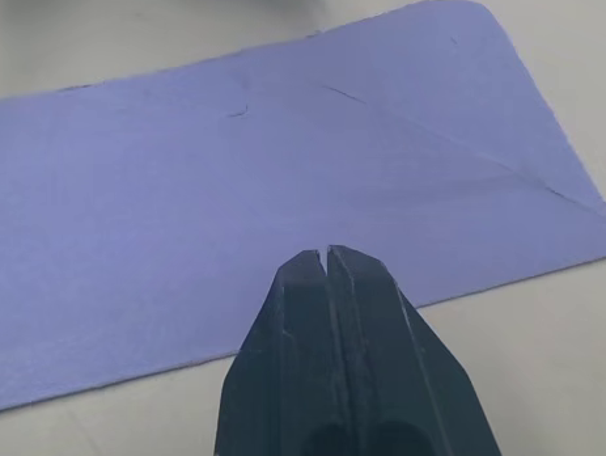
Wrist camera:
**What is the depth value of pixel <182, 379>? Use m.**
0.097 m.

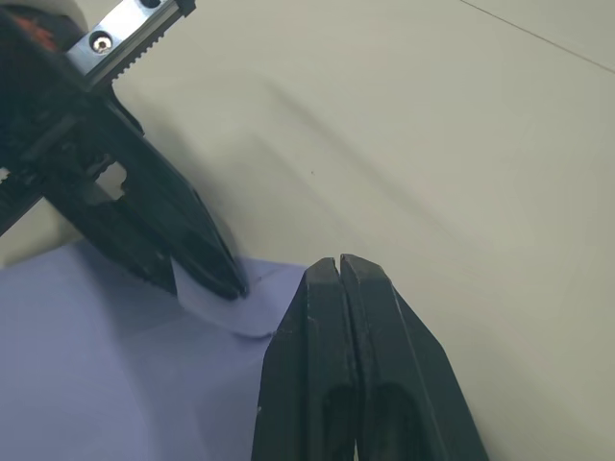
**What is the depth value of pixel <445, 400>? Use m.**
0.058 m.

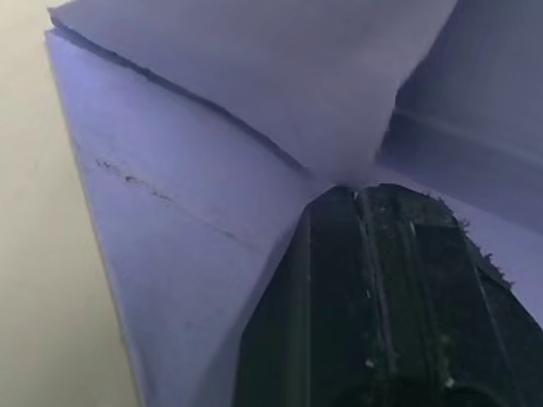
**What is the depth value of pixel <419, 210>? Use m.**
0.075 m.

